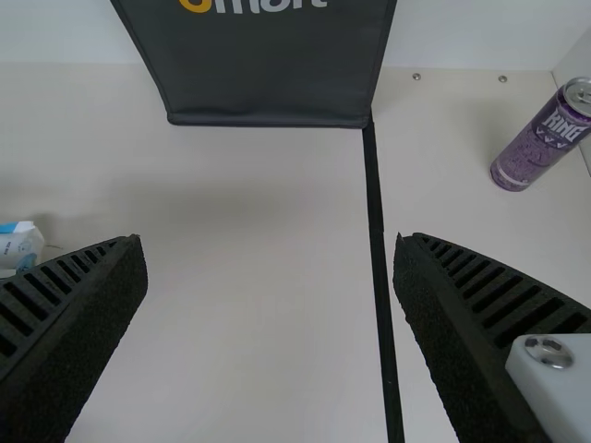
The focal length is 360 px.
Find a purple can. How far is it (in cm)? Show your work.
Position in the image: (560, 125)
Opposite edges: (532, 120), (566, 152)
Size in the image = sqrt((566 - 532)**2 + (152 - 120)**2) = 47 px
Physical size ~ 5.2 cm
Distance from the camera = focal length * physical size / size in the image = 360 * 5.2 / 47 = 39.8 cm
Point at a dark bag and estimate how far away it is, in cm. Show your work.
Position in the image: (231, 62)
Opposite edges: (146, 63), (380, 63)
Size in the image = 380 - 146 = 234 px
Physical size ~ 29.0 cm
Distance from the camera = focal length * physical size / size in the image = 360 * 29.0 / 234 = 44.6 cm
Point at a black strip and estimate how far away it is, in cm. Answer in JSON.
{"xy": [392, 405], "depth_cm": 38.9}
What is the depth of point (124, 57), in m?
0.581
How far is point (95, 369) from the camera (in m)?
0.084
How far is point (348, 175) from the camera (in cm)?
50.8
